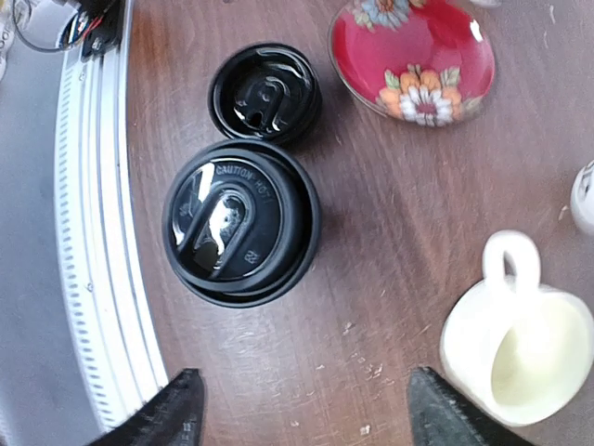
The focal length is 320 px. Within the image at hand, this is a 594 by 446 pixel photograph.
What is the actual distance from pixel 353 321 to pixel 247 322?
91mm

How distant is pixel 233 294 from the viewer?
14.6 centimetres

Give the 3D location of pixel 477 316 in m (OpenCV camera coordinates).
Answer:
(0.123, 0.067, 0.190)

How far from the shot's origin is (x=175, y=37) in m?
0.306

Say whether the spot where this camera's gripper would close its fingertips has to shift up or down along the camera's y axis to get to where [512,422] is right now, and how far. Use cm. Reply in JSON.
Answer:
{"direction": "down", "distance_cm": 7.5}

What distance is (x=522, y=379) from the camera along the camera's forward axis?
6.86 inches

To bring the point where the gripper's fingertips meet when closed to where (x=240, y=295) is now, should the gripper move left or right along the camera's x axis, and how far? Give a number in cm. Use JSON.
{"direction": "left", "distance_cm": 3.1}

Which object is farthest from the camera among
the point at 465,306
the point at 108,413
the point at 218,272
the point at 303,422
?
the point at 108,413

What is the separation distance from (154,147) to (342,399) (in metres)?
0.301

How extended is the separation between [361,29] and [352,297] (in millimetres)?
247

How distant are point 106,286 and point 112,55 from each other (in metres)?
0.291

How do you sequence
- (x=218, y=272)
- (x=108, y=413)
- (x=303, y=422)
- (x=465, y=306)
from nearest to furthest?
(x=218, y=272) → (x=465, y=306) → (x=303, y=422) → (x=108, y=413)

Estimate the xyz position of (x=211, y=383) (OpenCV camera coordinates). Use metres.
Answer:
(-0.086, 0.153, 0.263)

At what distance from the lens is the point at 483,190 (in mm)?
240

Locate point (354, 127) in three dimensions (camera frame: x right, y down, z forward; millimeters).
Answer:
(45, -80, 263)

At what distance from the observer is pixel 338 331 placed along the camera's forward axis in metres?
0.250

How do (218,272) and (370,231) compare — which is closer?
(218,272)

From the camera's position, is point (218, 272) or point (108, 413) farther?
point (108, 413)

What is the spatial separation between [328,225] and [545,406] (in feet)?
0.725

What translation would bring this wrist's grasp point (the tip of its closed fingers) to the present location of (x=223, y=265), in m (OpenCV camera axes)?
(-0.038, -0.034, 0.049)

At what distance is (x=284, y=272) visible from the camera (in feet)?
0.474

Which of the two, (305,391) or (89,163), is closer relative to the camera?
(305,391)

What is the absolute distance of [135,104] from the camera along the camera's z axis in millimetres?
305

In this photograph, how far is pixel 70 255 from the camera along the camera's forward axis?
0.982 feet

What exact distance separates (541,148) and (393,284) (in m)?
0.195

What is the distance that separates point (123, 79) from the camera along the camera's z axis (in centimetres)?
31.3

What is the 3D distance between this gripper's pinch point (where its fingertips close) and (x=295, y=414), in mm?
197
